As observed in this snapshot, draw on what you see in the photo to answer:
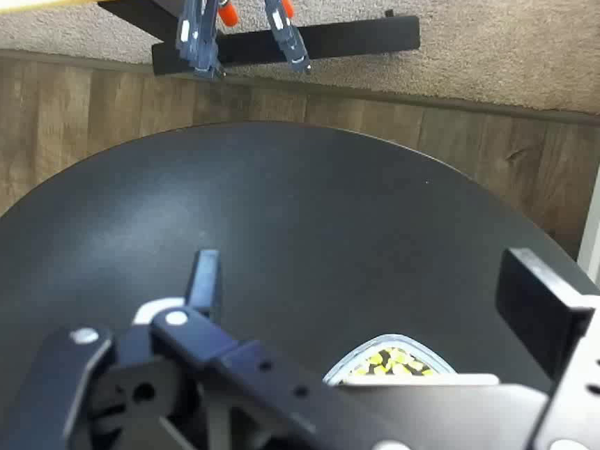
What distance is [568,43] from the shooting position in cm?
132.5

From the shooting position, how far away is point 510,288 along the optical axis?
159 millimetres

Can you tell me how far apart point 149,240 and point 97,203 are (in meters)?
0.086

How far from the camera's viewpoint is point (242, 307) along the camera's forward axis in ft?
2.184

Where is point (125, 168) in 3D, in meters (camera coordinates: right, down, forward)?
(-0.228, -0.074, 0.656)

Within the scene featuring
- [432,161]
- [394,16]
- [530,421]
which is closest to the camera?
[530,421]

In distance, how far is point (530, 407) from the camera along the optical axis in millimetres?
91

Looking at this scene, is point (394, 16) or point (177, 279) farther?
point (394, 16)

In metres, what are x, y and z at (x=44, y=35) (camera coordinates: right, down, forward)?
(-0.738, -0.548, 1.436)

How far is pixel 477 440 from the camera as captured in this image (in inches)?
3.32

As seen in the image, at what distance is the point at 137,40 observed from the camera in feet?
4.641

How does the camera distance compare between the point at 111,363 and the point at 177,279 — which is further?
the point at 177,279

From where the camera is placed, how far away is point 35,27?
143.5cm

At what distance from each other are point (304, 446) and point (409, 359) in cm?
59.8

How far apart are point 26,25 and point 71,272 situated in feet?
3.617

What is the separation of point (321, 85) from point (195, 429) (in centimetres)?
135.4

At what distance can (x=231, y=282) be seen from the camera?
664 mm

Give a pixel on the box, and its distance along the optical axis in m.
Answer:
[394, 339], 0.615 m
